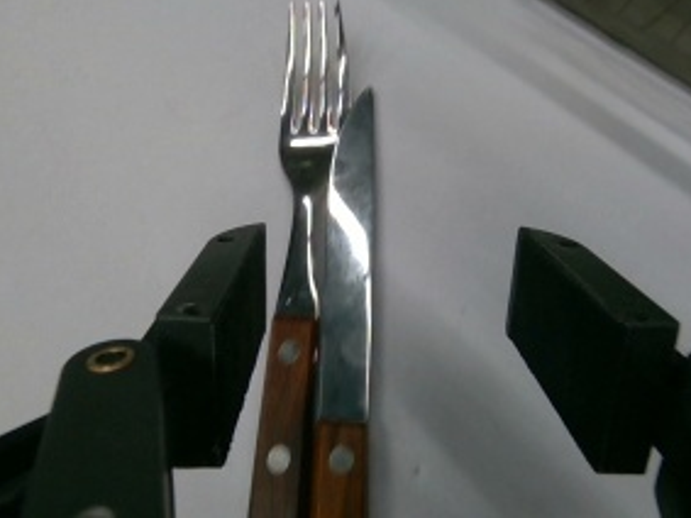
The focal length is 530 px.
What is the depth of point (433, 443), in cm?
13.7
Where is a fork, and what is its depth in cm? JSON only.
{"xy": [313, 111], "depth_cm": 18.3}
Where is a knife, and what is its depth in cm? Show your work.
Position in the image: (345, 316)
Opposite edges: (323, 302), (372, 303)
Size in the image = √((372 − 323)² + (303 − 302)²) = 49 px
True size ≈ 1.4 cm
Distance = focal length × true size / size in the image = 530 × 1.4 / 49 = 15.1 cm
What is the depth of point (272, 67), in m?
0.193
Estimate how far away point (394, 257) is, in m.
0.159
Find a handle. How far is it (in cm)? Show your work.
Position in the image: (282, 475)
Opposite edges: (262, 416), (309, 419)
Size in the image = √((309 − 262)² + (419 − 416)²) = 47 px
True size ≈ 1.2 cm
Distance = focal length × true size / size in the image = 530 × 1.2 / 47 = 13.5 cm
